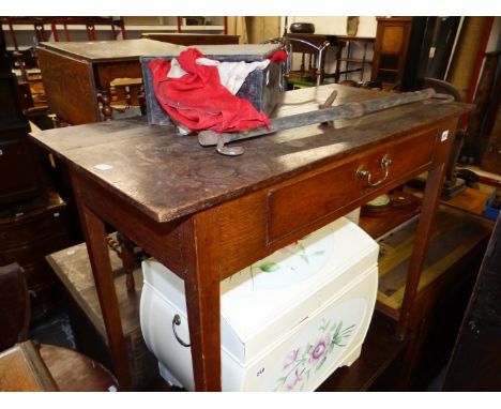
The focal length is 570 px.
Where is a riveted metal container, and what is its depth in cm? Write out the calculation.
Location: (248, 90)
Edges: (145, 89), (281, 70)
Apparent size = √((281 - 145)² + (89 - 70)²) = 137 px
True size ≈ 32.8 cm
Depth = focal length · true size / apparent size = 570 · 32.8 / 137 = 136.5 cm
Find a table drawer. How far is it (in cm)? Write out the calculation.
Location: (347, 184)
Edges: (268, 221), (435, 141)
Apparent size = √((435 - 268)² + (221 - 141)²) = 185 px
True size ≈ 42.7 cm
Depth = focal length · true size / apparent size = 570 · 42.7 / 185 = 131.6 cm
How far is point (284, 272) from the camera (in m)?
1.47
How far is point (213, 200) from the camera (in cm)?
103.3
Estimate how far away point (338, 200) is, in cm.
132.0
